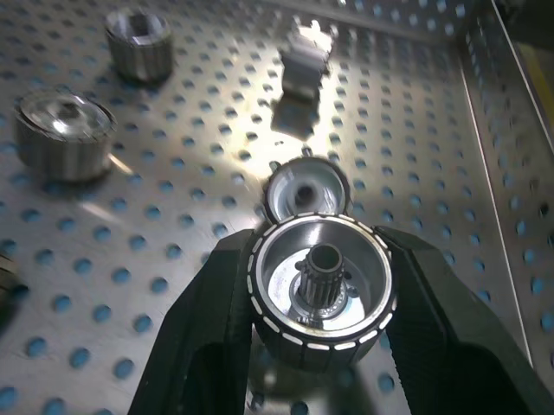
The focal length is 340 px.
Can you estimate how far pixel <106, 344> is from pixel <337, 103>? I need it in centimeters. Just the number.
17.7
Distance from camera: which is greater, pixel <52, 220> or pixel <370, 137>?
pixel <370, 137>
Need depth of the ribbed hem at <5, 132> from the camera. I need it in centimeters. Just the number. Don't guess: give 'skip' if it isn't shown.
skip
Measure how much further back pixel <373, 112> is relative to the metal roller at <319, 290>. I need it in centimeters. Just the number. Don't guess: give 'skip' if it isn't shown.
12.7
